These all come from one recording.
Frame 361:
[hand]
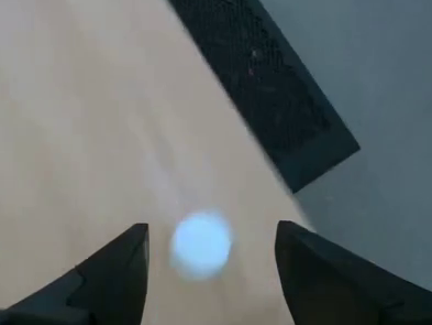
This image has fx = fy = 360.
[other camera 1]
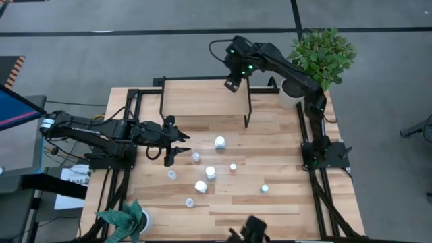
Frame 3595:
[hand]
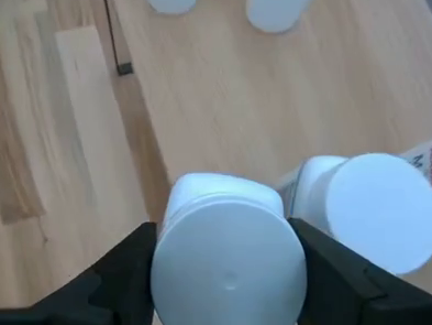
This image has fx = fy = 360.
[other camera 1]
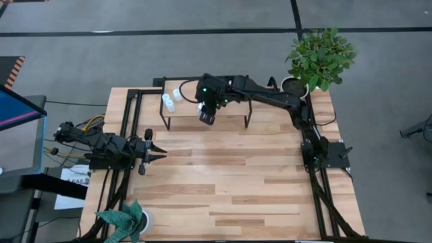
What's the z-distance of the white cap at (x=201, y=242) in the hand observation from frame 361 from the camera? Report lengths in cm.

16.1

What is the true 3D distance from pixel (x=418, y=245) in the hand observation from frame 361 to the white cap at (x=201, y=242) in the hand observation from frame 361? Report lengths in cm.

123.2

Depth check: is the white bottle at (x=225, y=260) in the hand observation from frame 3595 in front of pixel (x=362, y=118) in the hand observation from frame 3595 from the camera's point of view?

yes

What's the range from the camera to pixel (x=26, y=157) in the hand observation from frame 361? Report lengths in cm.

20.9

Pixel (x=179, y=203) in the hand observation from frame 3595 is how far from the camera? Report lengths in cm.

10.1

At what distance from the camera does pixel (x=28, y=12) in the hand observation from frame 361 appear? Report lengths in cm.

22.6

